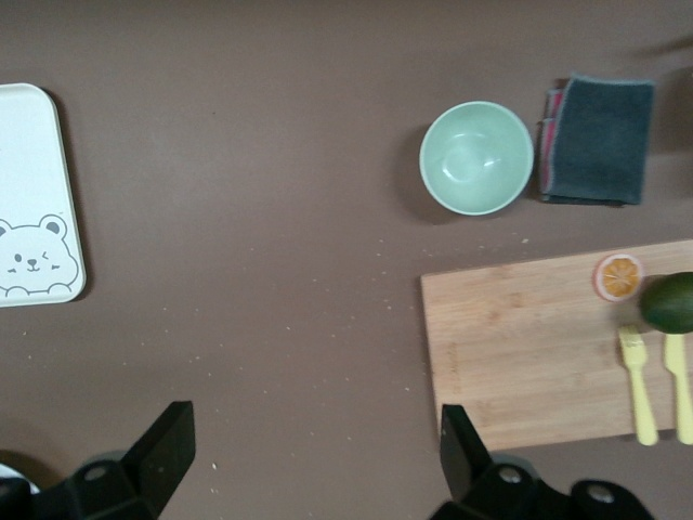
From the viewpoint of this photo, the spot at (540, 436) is 530 mm away.
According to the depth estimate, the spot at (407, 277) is 523 mm from the camera.
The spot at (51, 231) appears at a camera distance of 526 mm.
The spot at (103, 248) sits 533 mm from the camera.
